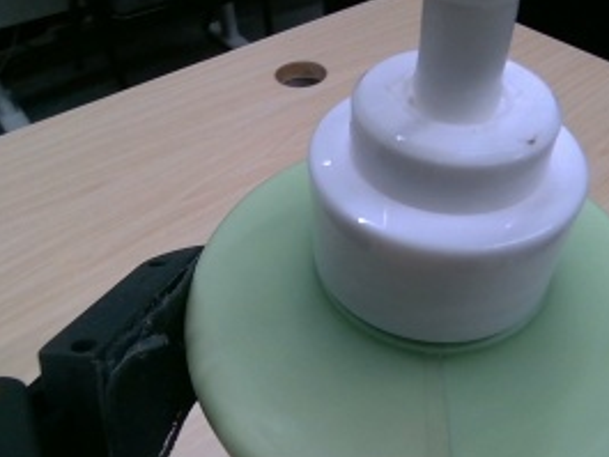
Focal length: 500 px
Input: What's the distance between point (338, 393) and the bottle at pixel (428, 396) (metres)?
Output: about 0.012 m
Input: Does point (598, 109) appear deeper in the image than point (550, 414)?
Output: yes
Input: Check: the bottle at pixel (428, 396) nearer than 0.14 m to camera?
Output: yes
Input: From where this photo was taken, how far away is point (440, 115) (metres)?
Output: about 0.059 m
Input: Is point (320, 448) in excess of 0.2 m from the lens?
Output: no
